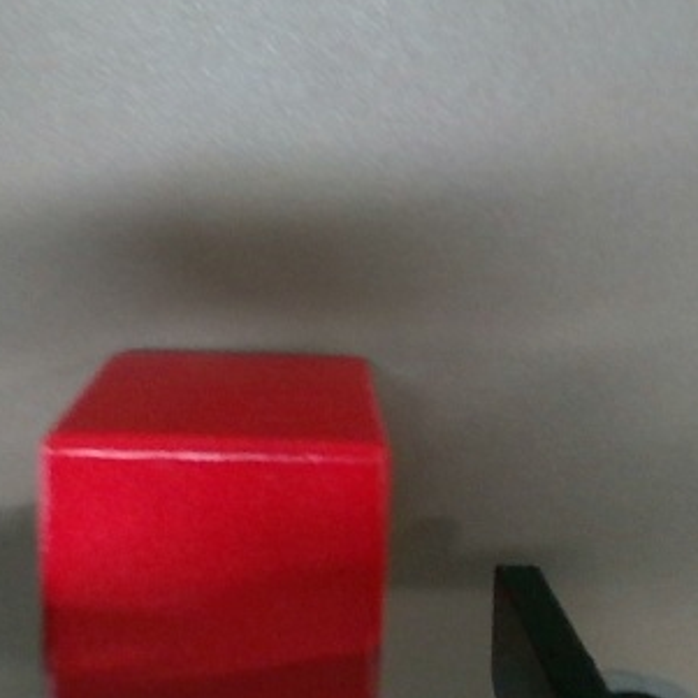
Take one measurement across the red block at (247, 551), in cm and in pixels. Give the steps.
Physical span ≈ 4.8 cm
Edge pixels: (40, 551), (383, 551)
Apparent span = 383 - 40 = 343 px
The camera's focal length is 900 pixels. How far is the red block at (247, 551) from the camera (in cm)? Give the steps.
Depth = focal length · physical span / apparent span = 900 · 4.8 / 343 = 12.6 cm
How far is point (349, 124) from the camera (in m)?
0.166
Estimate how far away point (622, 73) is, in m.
0.165
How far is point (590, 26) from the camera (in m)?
0.164
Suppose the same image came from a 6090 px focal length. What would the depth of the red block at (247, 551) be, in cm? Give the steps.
Depth = focal length · physical span / apparent span = 6090 · 4.8 / 343 = 85.2 cm
